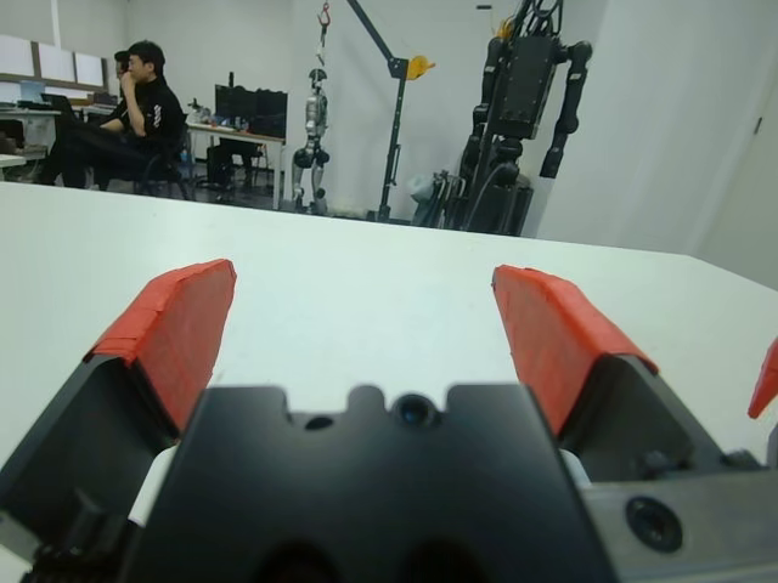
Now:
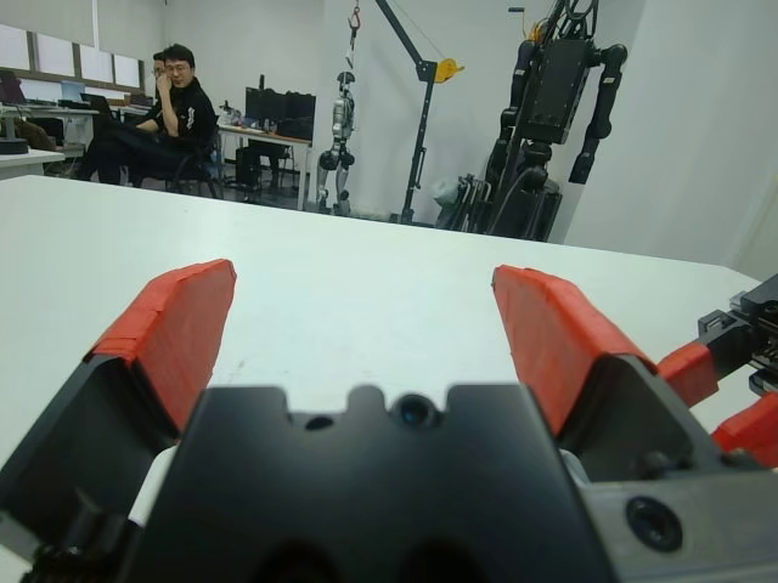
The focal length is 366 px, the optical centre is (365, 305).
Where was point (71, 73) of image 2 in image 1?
[30, 73]
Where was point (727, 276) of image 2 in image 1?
[697, 266]
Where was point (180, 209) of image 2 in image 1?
[152, 211]
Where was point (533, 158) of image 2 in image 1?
[504, 154]
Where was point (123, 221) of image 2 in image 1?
[92, 225]
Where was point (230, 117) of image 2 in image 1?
[199, 115]
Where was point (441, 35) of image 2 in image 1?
[412, 32]
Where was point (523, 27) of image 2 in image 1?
[491, 24]
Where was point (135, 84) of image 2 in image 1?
[98, 83]
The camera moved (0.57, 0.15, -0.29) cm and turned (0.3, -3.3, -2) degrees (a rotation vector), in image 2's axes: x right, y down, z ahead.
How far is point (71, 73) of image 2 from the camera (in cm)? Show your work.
Match in image 1: (30, 73)
Lens distortion: too large to triangulate
Estimated depth: about 331.1 cm
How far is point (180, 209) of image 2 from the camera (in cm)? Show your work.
Match in image 1: (152, 211)
Lens distortion: small
Without the rotation = (152, 211) rotated by (-0.3, 3.3, 2) degrees = (183, 209)
Parallax in x = 183 - 180 = 3 px, too small to triangulate
Estimated depth: about 61.5 cm
